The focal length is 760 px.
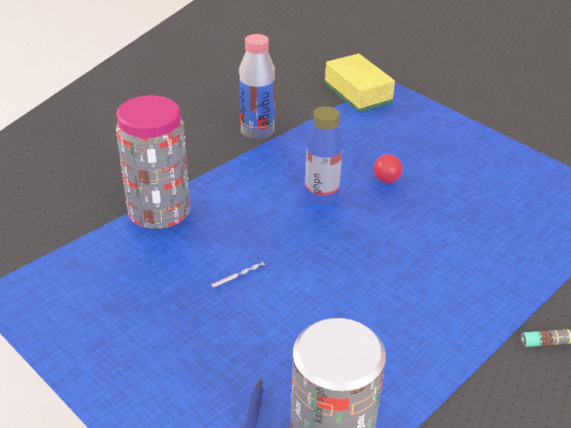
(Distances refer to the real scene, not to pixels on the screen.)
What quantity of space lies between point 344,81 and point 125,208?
0.38 m

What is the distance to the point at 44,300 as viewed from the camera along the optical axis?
79.4cm

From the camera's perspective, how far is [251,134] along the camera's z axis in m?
1.03

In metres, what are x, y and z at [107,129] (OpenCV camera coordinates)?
(-0.242, -0.115, 1.045)

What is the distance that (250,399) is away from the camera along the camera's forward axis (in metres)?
0.69

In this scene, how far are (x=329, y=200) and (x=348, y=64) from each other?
0.29 metres

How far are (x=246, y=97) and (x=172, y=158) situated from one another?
208mm

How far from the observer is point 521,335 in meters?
0.75

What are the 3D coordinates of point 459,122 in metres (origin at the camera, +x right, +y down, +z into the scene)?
(0.251, -0.131, 1.074)

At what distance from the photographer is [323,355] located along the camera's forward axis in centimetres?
59.9

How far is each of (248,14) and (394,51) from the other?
0.28m

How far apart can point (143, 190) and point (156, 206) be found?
25mm

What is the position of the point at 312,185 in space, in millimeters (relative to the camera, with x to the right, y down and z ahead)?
(33, -34, 910)

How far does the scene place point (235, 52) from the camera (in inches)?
48.28

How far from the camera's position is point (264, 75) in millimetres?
974

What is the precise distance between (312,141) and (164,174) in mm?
173

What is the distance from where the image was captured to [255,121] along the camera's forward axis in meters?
1.02

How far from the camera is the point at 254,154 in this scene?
100.2cm
